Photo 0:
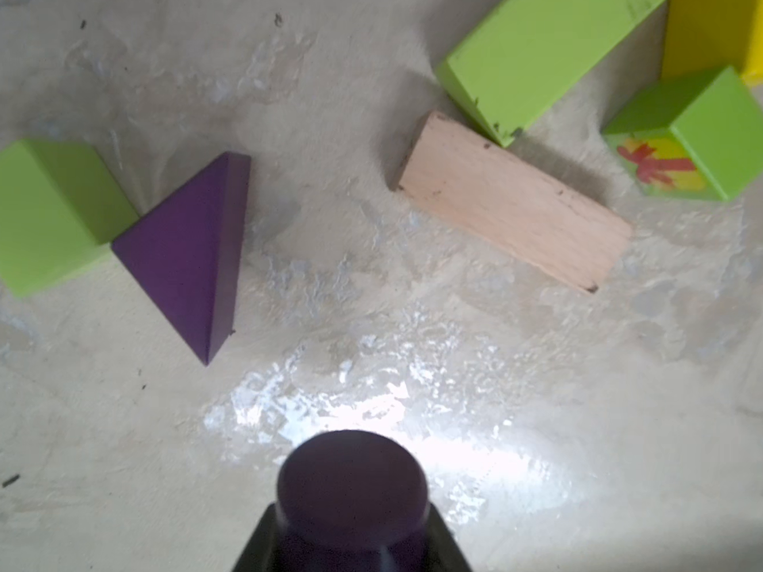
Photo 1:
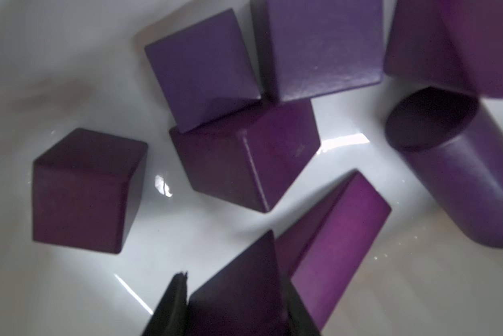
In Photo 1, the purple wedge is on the right.
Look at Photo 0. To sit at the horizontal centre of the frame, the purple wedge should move right.
